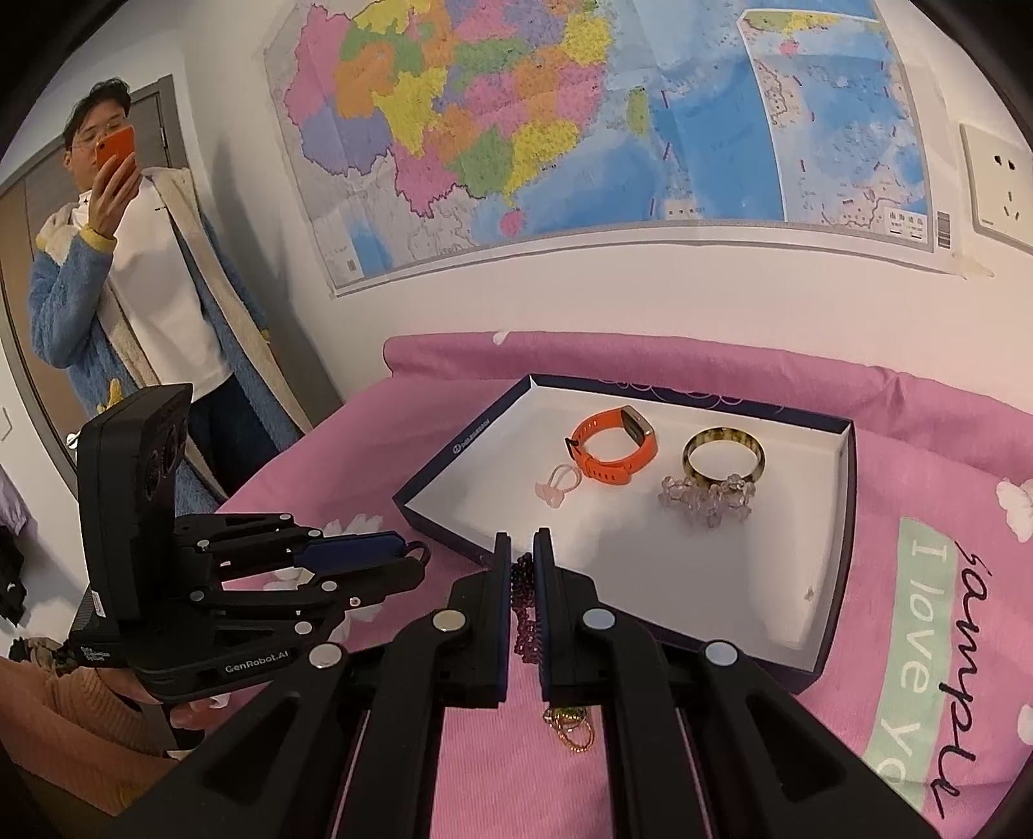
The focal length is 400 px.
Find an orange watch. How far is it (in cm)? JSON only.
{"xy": [625, 417], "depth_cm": 30.4}
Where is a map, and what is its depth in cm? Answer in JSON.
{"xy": [443, 129], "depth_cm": 33.9}
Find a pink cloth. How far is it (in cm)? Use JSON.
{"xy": [407, 417], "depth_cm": 45.8}
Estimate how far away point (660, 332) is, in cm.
35.8
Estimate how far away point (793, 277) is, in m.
0.24
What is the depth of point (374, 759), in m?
0.04
